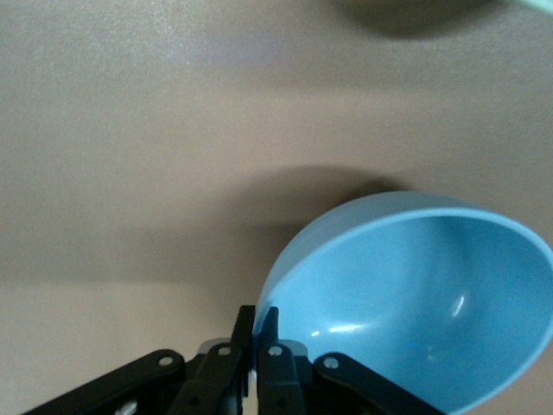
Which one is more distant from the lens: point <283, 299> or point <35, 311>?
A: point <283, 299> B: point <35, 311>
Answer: B: point <35, 311>
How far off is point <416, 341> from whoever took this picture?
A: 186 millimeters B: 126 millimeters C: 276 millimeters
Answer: A: 186 millimeters
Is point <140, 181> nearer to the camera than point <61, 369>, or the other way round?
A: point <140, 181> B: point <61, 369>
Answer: A: point <140, 181>
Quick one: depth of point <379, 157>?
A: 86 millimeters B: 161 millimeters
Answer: B: 161 millimeters
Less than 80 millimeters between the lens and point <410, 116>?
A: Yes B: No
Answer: B: No
